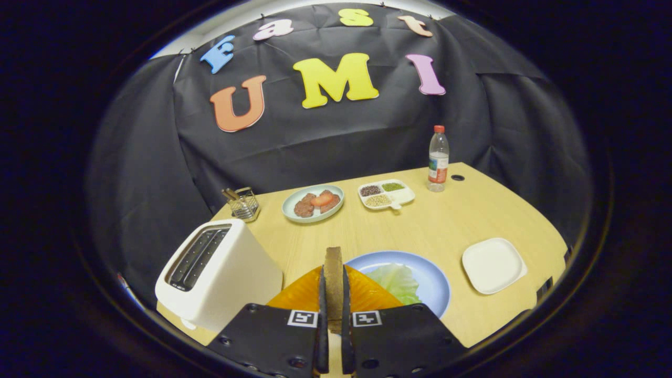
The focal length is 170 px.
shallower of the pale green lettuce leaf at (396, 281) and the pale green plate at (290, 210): the pale green lettuce leaf
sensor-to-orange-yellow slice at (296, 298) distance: 82 millimetres
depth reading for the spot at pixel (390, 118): 693 millimetres
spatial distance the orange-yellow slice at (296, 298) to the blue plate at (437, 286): 235 millimetres
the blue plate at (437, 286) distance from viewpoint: 196 millimetres
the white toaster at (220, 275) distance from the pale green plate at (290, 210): 404 millimetres
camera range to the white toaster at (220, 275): 121 millimetres
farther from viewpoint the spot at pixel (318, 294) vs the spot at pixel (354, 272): the spot at pixel (354, 272)
